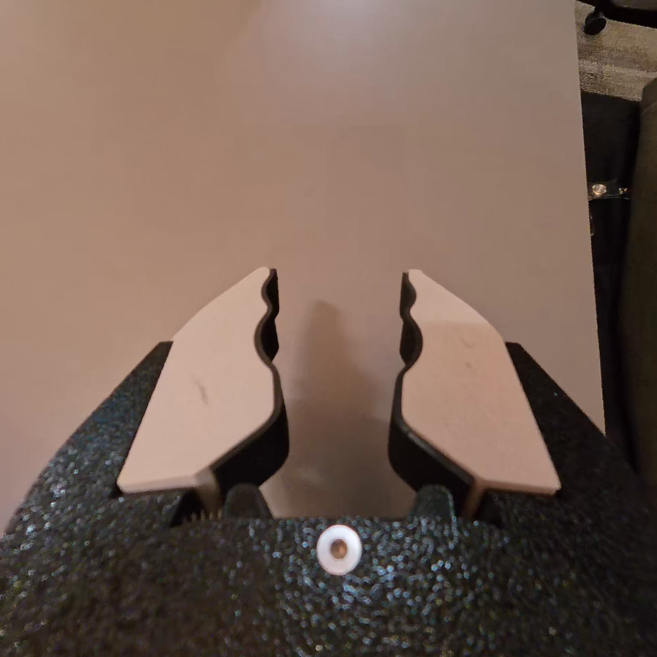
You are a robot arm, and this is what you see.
The 3D distance between the point at 370,328 and the point at 439,384 comes to 11.8 centimetres.
The point at 366,525 appears at a camera distance of 5.4 centimetres.
Between the point at 36,211 and the point at 630,546, the distance is 28.1 centimetres.
